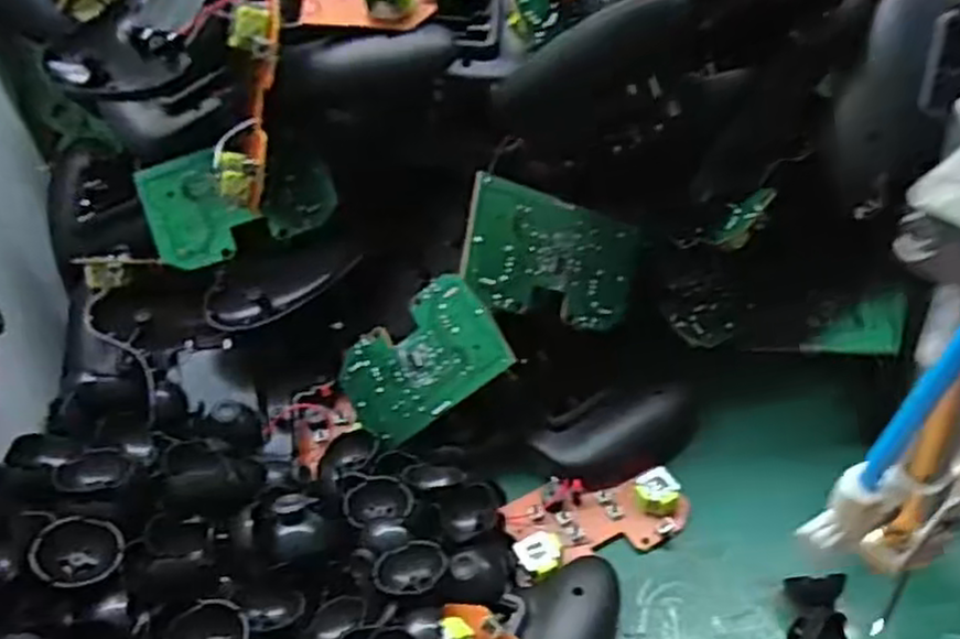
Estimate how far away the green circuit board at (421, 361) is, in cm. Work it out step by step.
Edge pixels: (353, 409), (490, 310)
Actual size ~ 8.2 cm
Apparent size = sqrt((490 - 353)**2 + (409 - 310)**2) = 169 px
Focal length ~ 810 px
Distance = focal length * actual size / apparent size = 810 * 8.2 / 169 = 39.3 cm
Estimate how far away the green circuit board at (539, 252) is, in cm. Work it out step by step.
Edge pixels: (465, 235), (636, 275)
Actual size ~ 8.1 cm
Apparent size = sqrt((636 - 465)**2 + (275 - 235)**2) = 176 px
Distance = focal length * actual size / apparent size = 810 * 8.1 / 176 = 37.3 cm
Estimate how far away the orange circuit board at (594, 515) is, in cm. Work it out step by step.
Edge pixels: (508, 534), (685, 497)
Actual size ~ 8.5 cm
Apparent size = sqrt((685 - 508)**2 + (534 - 497)**2) = 181 px
Distance = focal length * actual size / apparent size = 810 * 8.5 / 181 = 38.0 cm
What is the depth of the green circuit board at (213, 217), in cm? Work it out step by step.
Edge pixels: (147, 227), (327, 167)
Actual size ~ 9.4 cm
Apparent size = sqrt((327 - 147)**2 + (227 - 167)**2) = 190 px
Distance = focal length * actual size / apparent size = 810 * 9.4 / 190 = 40.1 cm
